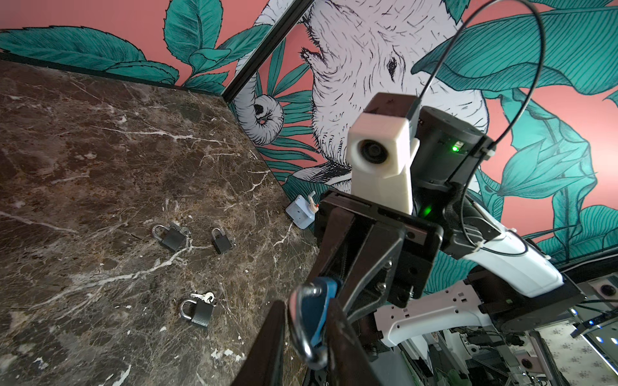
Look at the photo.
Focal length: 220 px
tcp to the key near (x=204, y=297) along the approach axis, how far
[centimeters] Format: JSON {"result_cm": 19.3}
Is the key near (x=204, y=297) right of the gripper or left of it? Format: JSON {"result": "left"}
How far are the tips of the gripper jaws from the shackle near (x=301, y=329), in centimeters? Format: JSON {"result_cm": 1.0}
